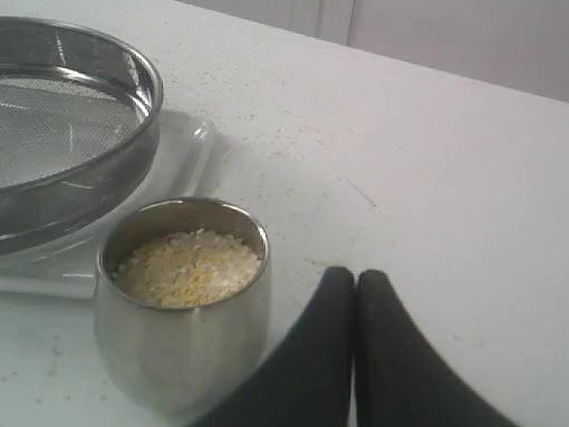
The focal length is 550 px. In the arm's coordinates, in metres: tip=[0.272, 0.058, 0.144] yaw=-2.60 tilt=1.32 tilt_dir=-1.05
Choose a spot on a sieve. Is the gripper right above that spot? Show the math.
Sieve: pixel (80, 95)
Spot straight below the gripper: below the picture
Offset right in the picture ≈ -0.201 m
Offset up in the picture ≈ 0.310 m
Picture right, in the arm's axes = (cos(yaw), sin(yaw)) = (cos(-2.60), sin(-2.60)) = (-0.857, -0.516)
Picture up, in the arm's axes = (-sin(yaw), cos(yaw)) = (0.516, -0.857)
Move = offset right × picture right + offset up × picture up = -0.201 × (-0.857, -0.516) + 0.310 × (0.516, -0.857) = (0.332, -0.162) m
Goal = tip + move = (0.272, 0.058) + (0.332, -0.162) = (0.604, -0.104) m
Length of the move = √(0.332² + (-0.162)²) = 0.369 m
Lined up (within 0.02 m)? 0.369 ≥ 0.02, so no
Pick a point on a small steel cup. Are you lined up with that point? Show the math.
Small steel cup: pixel (174, 359)
Spot straight below the gripper: below the picture
Offset right in the picture ≈ -0.059 m
Offset up in the picture ≈ 0.054 m
Picture right, in the arm's axes = (cos(yaw), sin(yaw)) = (cos(-2.60), sin(-2.60)) = (-0.857, -0.516)
Picture up, in the arm's axes = (-sin(yaw), cos(yaw)) = (0.516, -0.857)
Move = offset right × picture right + offset up × picture up = -0.059 × (-0.857, -0.516) + 0.054 × (0.516, -0.857) = (0.078, -0.016) m
Goal = tip + move = (0.272, 0.058) + (0.078, -0.016) = (0.350, 0.042) m
Length of the move = √(0.078² + (-0.016)²) = 0.080 m
Lined up (within 0.02 m)? 0.080 ≥ 0.02, so no
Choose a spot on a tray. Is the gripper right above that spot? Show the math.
Tray: pixel (56, 268)
Spot straight below the gripper: below the picture
Offset right in the picture ≈ -0.147 m
Offset up in the picture ≈ 0.138 m
Picture right, in the arm's axes = (cos(yaw), sin(yaw)) = (cos(-2.60), sin(-2.60)) = (-0.857, -0.516)
Picture up, in the arm's axes = (-sin(yaw), cos(yaw)) = (0.516, -0.857)
Move = offset right × picture right + offset up × picture up = -0.147 × (-0.857, -0.516) + 0.138 × (0.516, -0.857) = (0.197, -0.042) m
Goal = tip + move = (0.272, 0.058) + (0.197, -0.042) = (0.469, 0.016) m
Length of the move = √(0.197² + (-0.042)²) = 0.201 m
Lined up (within 0.02 m)? 0.201 ≥ 0.02, so no
